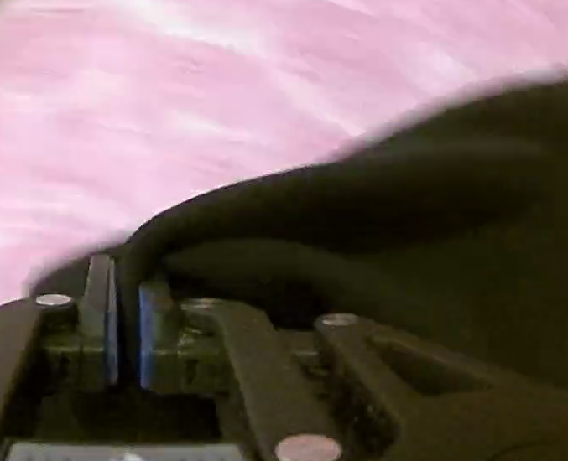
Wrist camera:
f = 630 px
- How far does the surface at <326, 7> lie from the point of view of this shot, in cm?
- approximately 56.2cm
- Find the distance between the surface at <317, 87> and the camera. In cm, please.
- approximately 52.7cm
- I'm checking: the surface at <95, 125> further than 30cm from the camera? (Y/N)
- Y
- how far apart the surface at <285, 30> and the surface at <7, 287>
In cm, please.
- approximately 33.1cm
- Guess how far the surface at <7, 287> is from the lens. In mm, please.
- approximately 440mm
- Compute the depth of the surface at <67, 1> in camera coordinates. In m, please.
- approximately 0.555m
